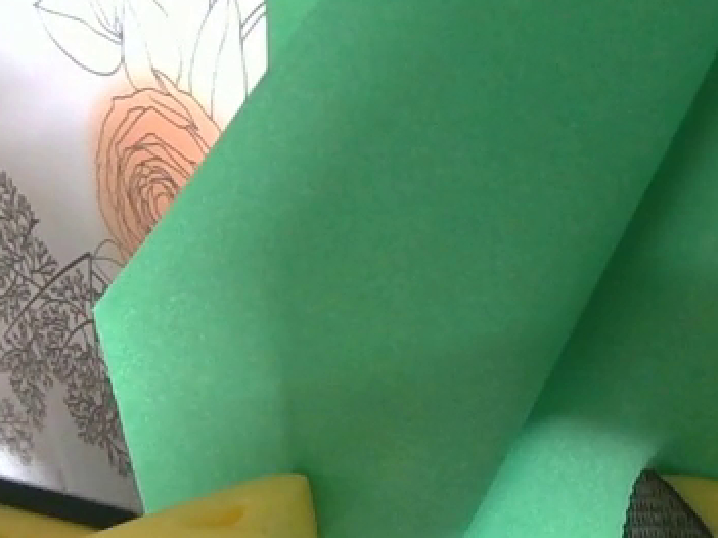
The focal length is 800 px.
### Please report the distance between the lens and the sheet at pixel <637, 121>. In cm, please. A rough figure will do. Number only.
7

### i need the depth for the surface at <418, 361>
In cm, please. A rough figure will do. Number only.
8

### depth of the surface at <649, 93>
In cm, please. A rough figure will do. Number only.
7

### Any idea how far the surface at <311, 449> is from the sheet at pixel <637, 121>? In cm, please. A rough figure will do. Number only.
5

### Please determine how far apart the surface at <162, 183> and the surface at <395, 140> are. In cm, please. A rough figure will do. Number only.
7

